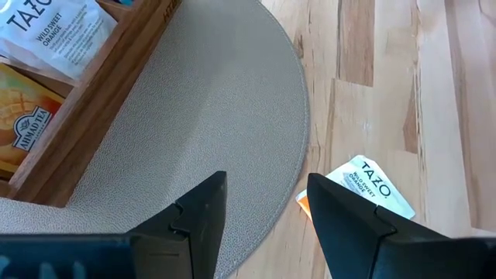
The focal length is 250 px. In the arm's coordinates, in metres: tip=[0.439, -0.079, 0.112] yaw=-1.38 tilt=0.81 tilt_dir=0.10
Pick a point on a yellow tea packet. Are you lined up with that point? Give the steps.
Yellow tea packet: pixel (29, 103)
Going straight down, the gripper lands at: (250, 221)
Offset right in the picture ≈ -0.162 m
Offset up in the picture ≈ 0.071 m
Picture right, in the arm's axes = (cos(yaw), sin(yaw)) = (cos(-1.38), sin(-1.38)) = (0.190, -0.982)
Picture up, in the arm's axes = (-sin(yaw), cos(yaw)) = (0.982, 0.190)
Move = offset right × picture right + offset up × picture up = -0.162 × (0.190, -0.982) + 0.071 × (0.982, 0.190) = (0.039, 0.173) m
Target = tip + move = (0.439, -0.079) + (0.039, 0.173) = (0.478, 0.094) m
Length of the move = √(0.039² + 0.173²) = 0.177 m
Lined up (within 0.02 m)? 0.177 ≥ 0.02, so no
